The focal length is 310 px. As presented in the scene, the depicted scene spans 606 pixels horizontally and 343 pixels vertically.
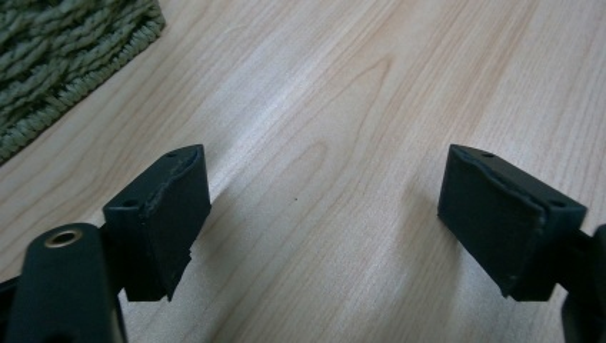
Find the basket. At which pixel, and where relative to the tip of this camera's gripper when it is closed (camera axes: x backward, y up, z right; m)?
[63, 65], offset (0.004, 0.039, -0.094)

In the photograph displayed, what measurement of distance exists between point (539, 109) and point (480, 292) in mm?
76

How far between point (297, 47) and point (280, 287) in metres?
0.096

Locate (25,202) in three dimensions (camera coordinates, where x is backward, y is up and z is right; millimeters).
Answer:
(-104, -10, -94)

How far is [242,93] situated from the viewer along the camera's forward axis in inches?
4.79

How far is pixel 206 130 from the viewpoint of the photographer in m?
0.115

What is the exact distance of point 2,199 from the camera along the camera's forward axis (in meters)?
0.105

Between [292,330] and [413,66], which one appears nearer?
[292,330]

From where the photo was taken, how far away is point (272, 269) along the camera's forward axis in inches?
3.73

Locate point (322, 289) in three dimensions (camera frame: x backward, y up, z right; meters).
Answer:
(-0.092, -0.035, 0.006)

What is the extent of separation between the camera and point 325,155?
11.1cm

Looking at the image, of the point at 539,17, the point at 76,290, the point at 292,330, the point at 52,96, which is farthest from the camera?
the point at 539,17

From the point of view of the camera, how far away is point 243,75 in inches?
4.95

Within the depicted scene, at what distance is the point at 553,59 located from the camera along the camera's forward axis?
129 mm

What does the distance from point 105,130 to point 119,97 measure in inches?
0.60

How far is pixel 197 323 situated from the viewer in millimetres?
89

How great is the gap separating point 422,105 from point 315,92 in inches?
1.64

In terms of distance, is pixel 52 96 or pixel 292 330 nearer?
pixel 292 330
